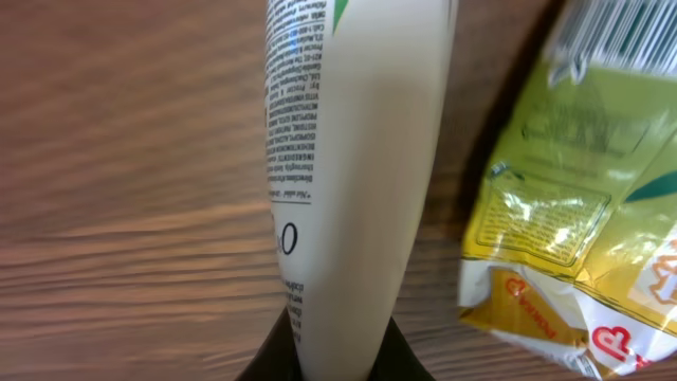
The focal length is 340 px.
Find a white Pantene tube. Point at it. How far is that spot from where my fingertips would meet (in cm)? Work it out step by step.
Where the fingertips would meet: pixel (334, 315), depth ≈ 9.5 cm
White Pantene tube: pixel (358, 52), depth ≈ 6.6 cm
Forward = object depth − fingertip depth = 6.6 − 9.5 = -2.9 cm
Right of the fingertips ≈ 0.5 cm
Down from the fingertips ≈ -6.1 cm
Straight-line distance = √(forward² + right² + down²) = √((-2.9)² + 0.5² + (-6.1)²) = 6.8 cm
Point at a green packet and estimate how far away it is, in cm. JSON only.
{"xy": [569, 268], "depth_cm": 10.4}
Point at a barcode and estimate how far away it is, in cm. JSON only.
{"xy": [617, 35], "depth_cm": 8.7}
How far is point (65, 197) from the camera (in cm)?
16.0
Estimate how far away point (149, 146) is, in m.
0.151
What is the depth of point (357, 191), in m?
0.067
